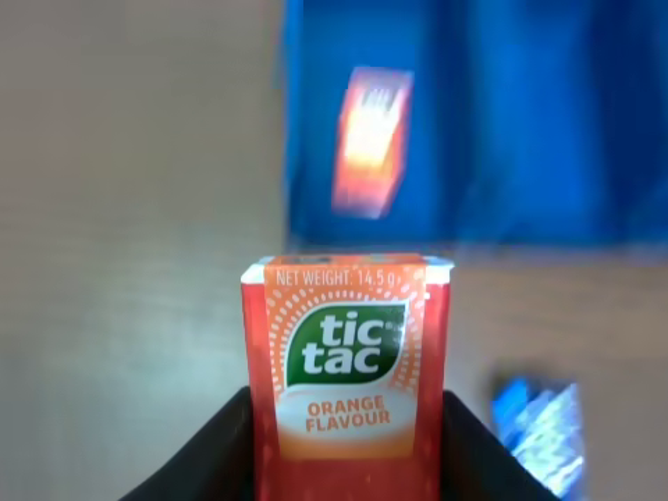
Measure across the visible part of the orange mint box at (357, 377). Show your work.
Physical span: about 3.3 cm
Edges: (249, 377), (443, 377)
Span in pixels = 443 - 249 = 194 px
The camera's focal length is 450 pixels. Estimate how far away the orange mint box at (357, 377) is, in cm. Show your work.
Distance from the camera = focal length * physical span / span in pixels = 450 * 3.3 / 194 = 7.7 cm
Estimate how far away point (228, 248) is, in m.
0.282
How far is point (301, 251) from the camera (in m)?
0.283
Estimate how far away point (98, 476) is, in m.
0.250
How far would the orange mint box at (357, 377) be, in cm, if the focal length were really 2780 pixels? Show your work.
Distance from the camera = focal length * physical span / span in pixels = 2780 * 3.3 / 194 = 47.3 cm
